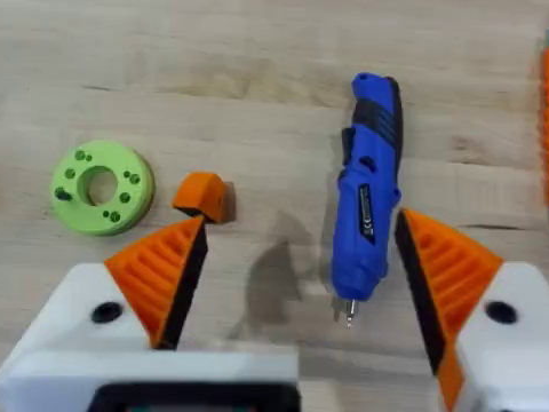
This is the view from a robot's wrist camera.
Please give distance of the screwdriver at <366, 195> from the spot at <341, 142>. I need it in centimetres. 7.8 centimetres.
Estimate the camera's range to the spot at <361, 192>. I need it in centimetres. 34.9 centimetres.
Can you tell how far the screwdriver at <366, 195> is from the camera? I need it in centimetres. 34.8 centimetres.
Estimate the camera's range to the spot at <341, 142>. I need it in centimetres. 40.4 centimetres.
Distance of the spot at <140, 224> relative to the spot at <361, 192>? I need it in centimetres. 20.9 centimetres.
distance from camera to the spot at <342, 195>? I need it in centimetres. 35.9 centimetres.
Camera distance of the spot at <181, 134>? I need it in centimetres. 41.6 centimetres.
